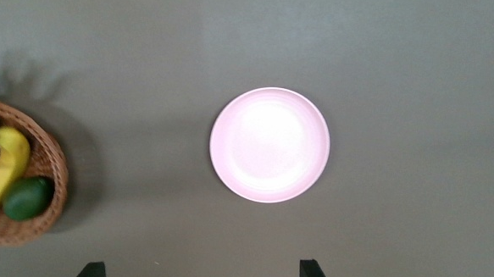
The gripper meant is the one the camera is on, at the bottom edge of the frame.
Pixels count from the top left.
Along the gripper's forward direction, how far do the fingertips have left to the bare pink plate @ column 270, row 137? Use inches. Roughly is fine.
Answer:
approximately 16 inches
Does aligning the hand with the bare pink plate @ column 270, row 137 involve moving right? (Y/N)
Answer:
Y
